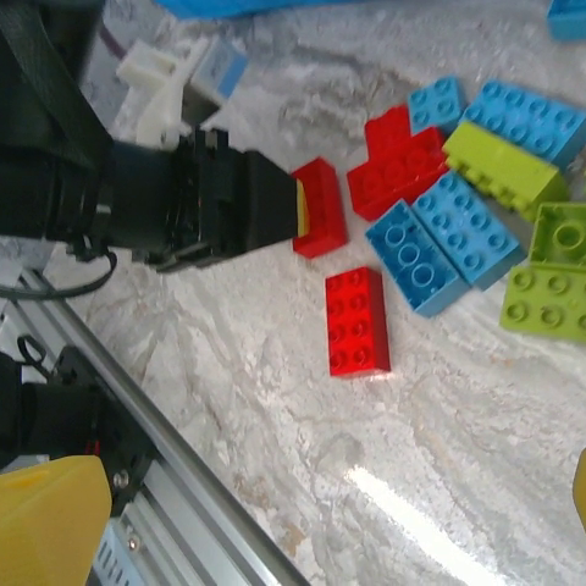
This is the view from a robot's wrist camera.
Looking from the camera, should the label 'the lime brick at (507,173) is on the right of the red lego at (354,292)' be rejected?
[1] no
[2] yes
Answer: 1
If the centre marker had to be moved to sit on the lime brick at (507,173), should the marker go left or right?
[1] left
[2] right
Answer: 2
